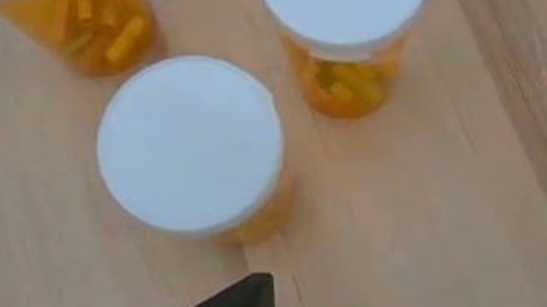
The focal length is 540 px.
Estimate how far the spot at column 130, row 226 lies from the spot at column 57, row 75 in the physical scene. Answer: 6.6 cm.
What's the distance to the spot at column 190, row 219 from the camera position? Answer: 13.4 cm.
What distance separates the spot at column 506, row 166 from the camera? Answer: 19.0 cm.
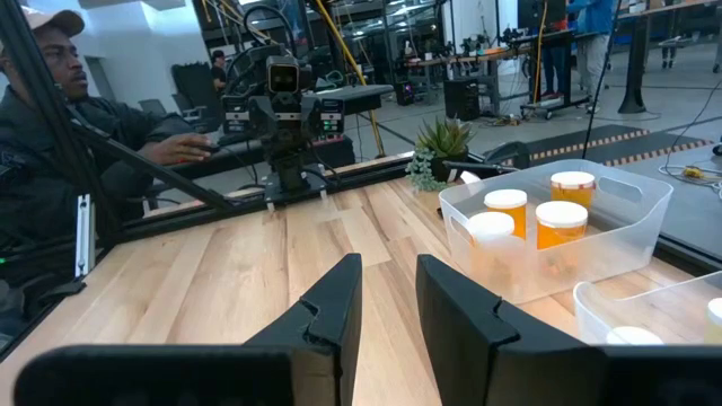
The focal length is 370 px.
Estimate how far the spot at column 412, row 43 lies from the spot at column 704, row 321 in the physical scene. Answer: 481.7 cm.
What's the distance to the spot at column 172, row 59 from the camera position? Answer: 413.7 cm.
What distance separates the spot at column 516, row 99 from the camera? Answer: 475.2 cm.
